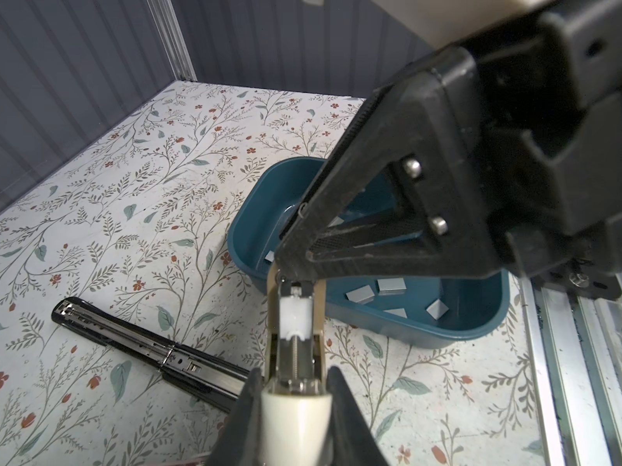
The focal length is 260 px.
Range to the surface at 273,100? About 0.553 meters
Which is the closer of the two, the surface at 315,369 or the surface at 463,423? The surface at 315,369
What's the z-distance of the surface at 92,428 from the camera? About 0.215 meters
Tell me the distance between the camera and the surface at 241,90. About 0.591 meters
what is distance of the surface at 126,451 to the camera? About 0.206 meters
